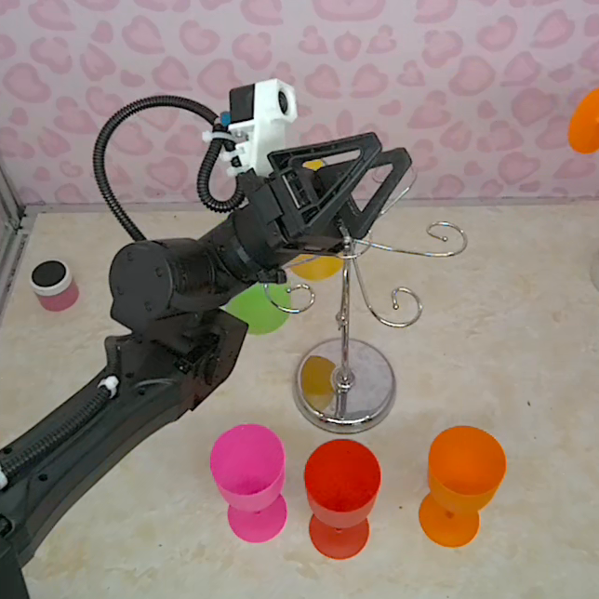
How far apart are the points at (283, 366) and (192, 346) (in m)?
0.47
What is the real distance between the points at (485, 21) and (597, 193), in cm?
42.8
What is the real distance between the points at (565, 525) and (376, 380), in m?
0.30
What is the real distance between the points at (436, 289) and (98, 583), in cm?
63.1
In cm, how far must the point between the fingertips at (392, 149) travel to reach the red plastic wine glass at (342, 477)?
39.8
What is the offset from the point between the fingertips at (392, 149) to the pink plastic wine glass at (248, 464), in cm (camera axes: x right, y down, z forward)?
-12.9, 31.2, 28.5
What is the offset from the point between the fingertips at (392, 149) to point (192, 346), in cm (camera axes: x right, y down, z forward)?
-15.5, 15.0, 5.3
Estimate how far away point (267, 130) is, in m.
0.55
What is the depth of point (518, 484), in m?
0.91
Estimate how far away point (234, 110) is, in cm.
55.9
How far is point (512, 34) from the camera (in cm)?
102.1
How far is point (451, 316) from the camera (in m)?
1.08
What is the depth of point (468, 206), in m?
1.23
